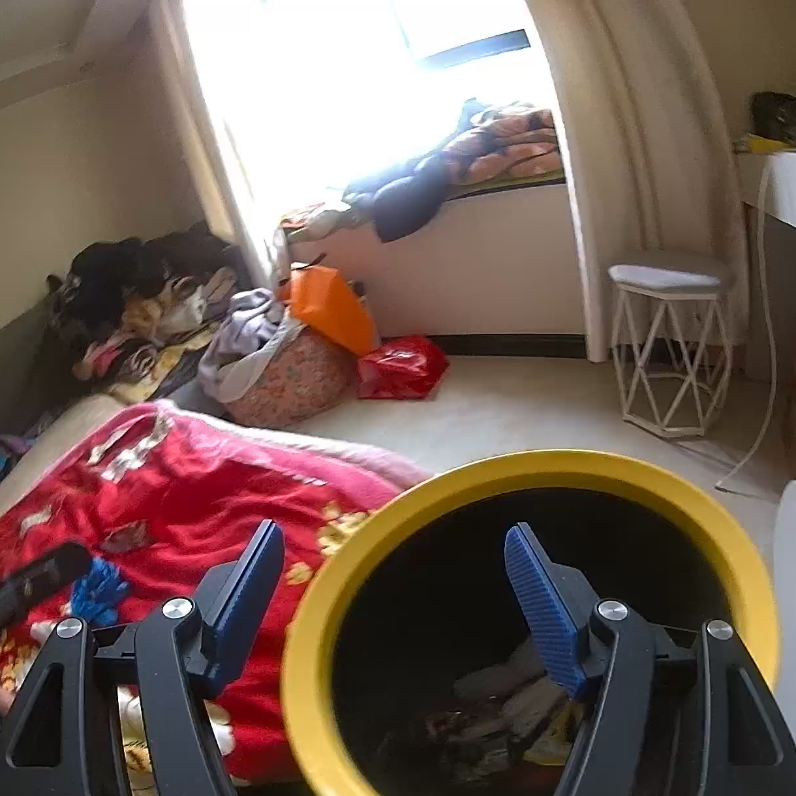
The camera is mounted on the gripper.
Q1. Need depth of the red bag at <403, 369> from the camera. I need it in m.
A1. 1.489 meters.

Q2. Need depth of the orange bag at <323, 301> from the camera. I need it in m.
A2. 1.474 meters.

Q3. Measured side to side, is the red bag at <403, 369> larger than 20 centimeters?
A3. yes

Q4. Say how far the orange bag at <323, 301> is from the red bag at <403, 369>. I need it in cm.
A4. It's about 40.7 centimeters.

